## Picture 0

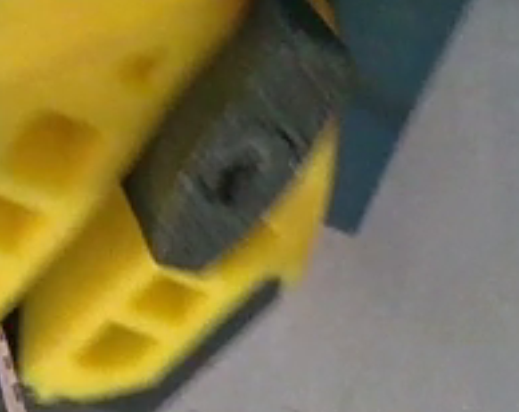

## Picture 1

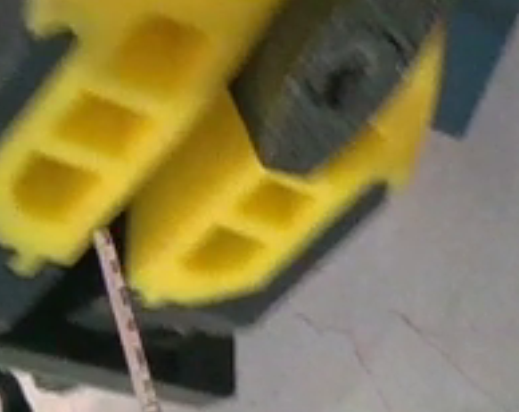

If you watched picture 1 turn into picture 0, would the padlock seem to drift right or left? Left.
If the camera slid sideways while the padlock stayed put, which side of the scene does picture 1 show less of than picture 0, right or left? Right.
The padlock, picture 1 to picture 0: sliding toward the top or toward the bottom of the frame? Toward the bottom.
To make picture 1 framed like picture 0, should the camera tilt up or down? Up.
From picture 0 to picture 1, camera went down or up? Down.
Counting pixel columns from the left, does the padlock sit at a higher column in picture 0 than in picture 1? No.
